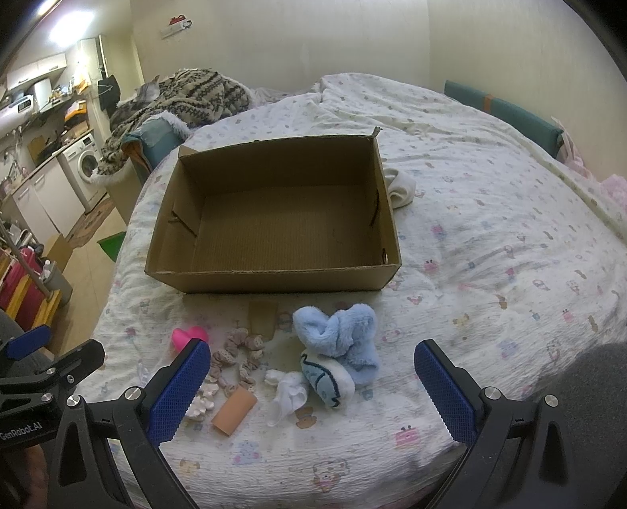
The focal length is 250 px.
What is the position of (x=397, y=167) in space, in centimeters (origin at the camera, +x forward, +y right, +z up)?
(52.2, 19.3, 20.5)

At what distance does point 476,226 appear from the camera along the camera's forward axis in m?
0.353

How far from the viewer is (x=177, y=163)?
0.305m

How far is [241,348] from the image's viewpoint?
25.3cm

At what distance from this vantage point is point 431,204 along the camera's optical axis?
40.8 centimetres

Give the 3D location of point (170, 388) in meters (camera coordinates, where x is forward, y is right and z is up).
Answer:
(0.067, -0.051, -0.046)

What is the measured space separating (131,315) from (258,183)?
288 mm

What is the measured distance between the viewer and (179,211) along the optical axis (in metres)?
0.314

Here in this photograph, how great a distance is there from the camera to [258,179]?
1.209ft

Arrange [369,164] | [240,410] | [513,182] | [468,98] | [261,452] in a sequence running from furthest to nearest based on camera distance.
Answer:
[468,98], [513,182], [369,164], [240,410], [261,452]

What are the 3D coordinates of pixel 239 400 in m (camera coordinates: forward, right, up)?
(0.200, -0.072, -0.140)

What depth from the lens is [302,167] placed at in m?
0.347

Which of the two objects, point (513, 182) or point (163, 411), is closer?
point (163, 411)

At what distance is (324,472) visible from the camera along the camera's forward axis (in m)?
0.135

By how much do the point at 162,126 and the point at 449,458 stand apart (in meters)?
0.903

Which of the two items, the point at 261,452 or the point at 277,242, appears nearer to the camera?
the point at 261,452

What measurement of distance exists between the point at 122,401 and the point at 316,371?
16.7cm

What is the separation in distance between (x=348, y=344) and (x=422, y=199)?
341mm

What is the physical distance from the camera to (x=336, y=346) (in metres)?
0.194

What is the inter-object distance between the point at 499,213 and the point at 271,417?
50.6cm

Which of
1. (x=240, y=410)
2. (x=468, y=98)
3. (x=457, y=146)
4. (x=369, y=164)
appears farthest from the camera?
(x=468, y=98)

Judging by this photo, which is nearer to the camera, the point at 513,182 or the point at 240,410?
the point at 240,410

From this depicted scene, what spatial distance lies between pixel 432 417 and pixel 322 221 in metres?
0.290
